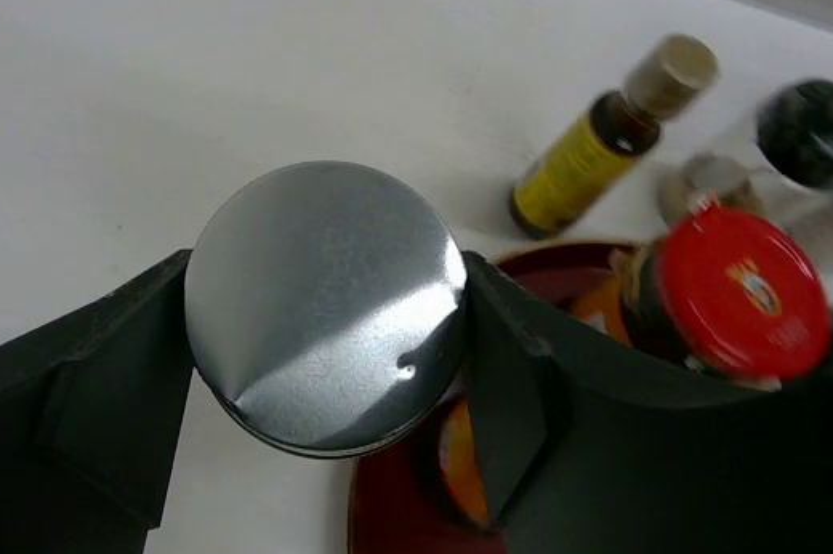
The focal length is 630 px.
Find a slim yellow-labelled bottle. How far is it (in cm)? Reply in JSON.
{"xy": [617, 132], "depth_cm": 29.1}
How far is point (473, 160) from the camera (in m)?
0.40
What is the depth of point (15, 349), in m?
0.09
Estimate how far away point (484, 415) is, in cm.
11.7
